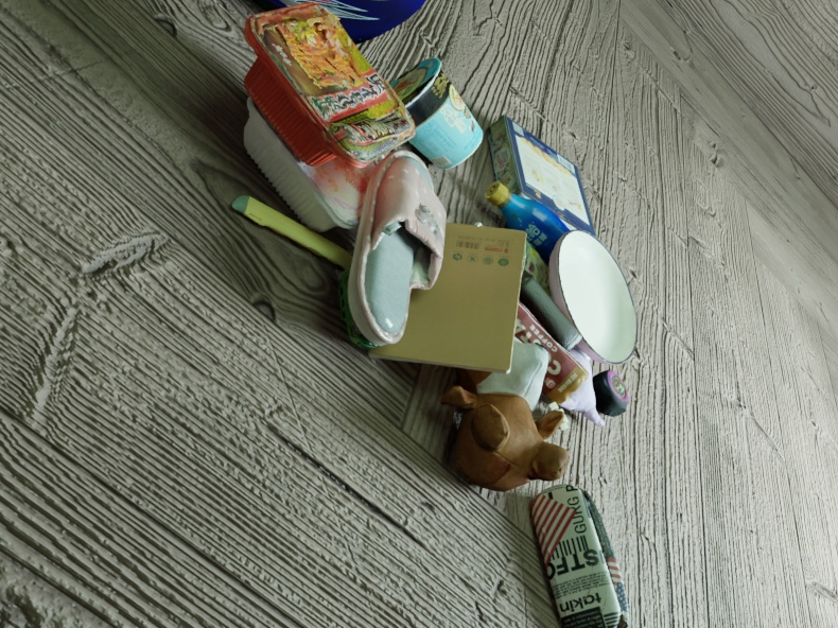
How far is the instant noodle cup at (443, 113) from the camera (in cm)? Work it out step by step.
Opposite edges: (406, 71), (462, 162)
Physical size ≈ 14.3 cm
Apparent size = √((462 - 406)² + (162 - 71)²) = 107 px
Focal length ≈ 970 px
Distance = focal length × physical size / apparent size = 970 × 14.3 / 107 = 129.6 cm
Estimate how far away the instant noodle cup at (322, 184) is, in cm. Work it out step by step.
Opposite edges: (248, 98), (354, 228)
Physical size ≈ 18.2 cm
Apparent size = √((354 - 248)² + (228 - 98)²) = 168 px
Distance = focal length × physical size / apparent size = 970 × 18.2 / 168 = 105.1 cm
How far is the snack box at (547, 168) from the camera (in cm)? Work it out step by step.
Opposite edges: (491, 124), (593, 234)
Physical size ≈ 23.1 cm
Apparent size = √((593 - 491)² + (234 - 124)²) = 150 px
Distance = focal length × physical size / apparent size = 970 × 23.1 / 150 = 149.4 cm
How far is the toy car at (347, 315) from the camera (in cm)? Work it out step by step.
Opposite edges: (341, 273), (370, 349)
Physical size ≈ 8.4 cm
Apparent size = √((370 - 341)² + (349 - 273)²) = 81 px
Distance = focal length × physical size / apparent size = 970 × 8.4 / 81 = 100.6 cm
